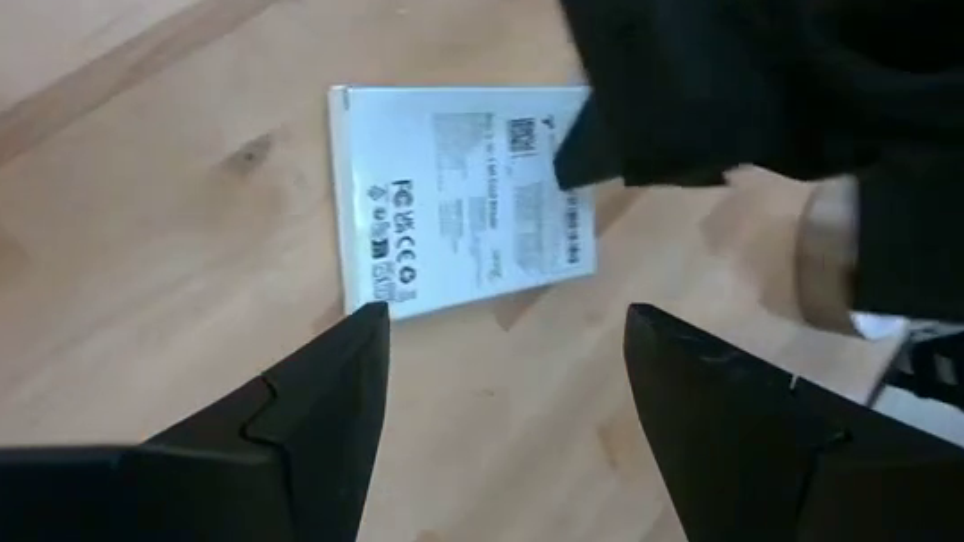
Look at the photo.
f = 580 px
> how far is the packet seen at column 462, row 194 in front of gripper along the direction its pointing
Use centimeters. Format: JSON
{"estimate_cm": 11.7}
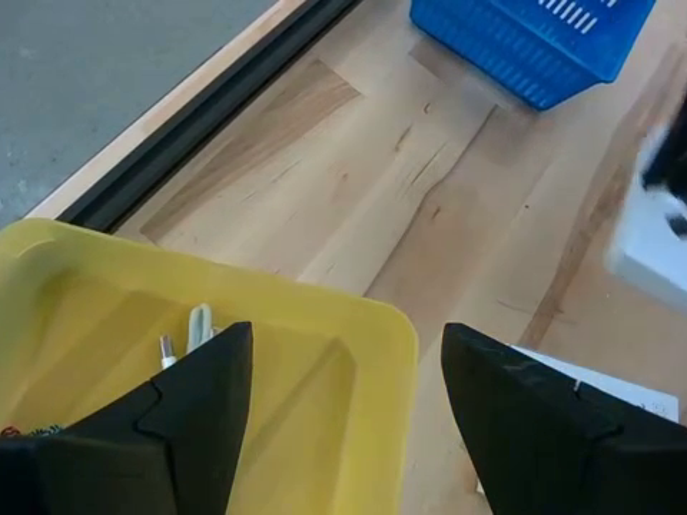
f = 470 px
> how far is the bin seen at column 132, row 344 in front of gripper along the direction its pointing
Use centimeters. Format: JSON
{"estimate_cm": 12.0}
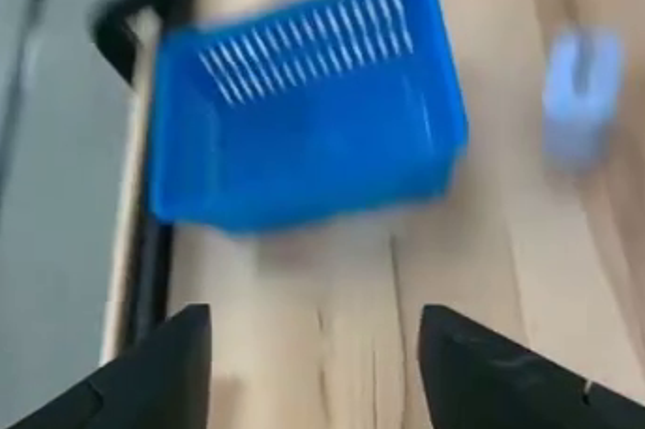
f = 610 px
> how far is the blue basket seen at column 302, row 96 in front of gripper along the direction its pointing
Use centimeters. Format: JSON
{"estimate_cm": 26.8}
